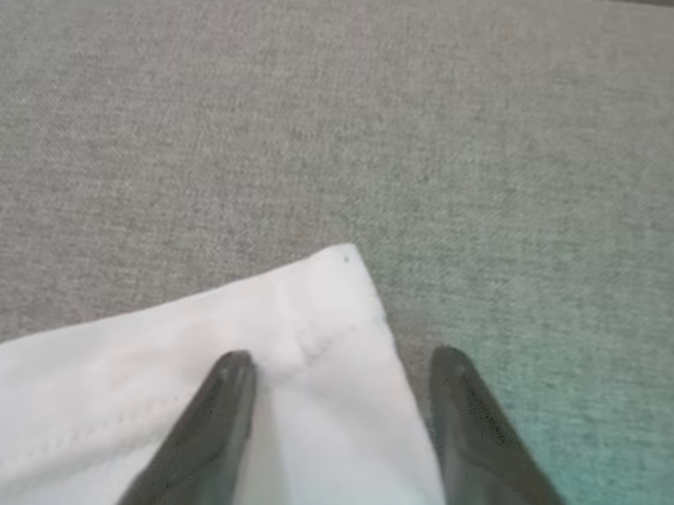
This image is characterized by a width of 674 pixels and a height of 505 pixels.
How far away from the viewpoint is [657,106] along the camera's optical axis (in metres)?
0.126

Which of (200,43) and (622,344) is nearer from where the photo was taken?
(622,344)

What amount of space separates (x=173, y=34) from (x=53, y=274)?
0.212 ft

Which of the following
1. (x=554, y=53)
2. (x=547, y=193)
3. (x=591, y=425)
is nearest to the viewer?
(x=591, y=425)

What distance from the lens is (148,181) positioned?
0.114m

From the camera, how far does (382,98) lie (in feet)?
0.412

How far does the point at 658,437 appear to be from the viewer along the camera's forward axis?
3.62 inches

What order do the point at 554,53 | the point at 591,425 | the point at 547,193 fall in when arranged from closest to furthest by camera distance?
the point at 591,425, the point at 547,193, the point at 554,53

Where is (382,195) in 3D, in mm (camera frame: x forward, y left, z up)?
(112, -9, 11)

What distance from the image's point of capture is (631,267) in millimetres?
106

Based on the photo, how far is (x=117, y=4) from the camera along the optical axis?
0.470ft

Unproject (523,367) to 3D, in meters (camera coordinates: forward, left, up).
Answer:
(0.096, -0.032, -0.020)

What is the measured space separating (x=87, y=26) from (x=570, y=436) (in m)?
0.135

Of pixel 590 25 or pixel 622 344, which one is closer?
pixel 622 344

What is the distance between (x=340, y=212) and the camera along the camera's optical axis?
11.0 centimetres

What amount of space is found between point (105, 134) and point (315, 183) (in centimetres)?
4.5

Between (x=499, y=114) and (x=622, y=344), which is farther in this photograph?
(x=499, y=114)

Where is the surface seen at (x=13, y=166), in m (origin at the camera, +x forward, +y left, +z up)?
(0.116, 0.064, 0.017)

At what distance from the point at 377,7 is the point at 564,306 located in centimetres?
8.4

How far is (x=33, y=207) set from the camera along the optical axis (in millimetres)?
110

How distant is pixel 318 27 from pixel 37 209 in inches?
2.90

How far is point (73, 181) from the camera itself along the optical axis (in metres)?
0.114

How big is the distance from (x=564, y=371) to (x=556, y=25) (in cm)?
8.5
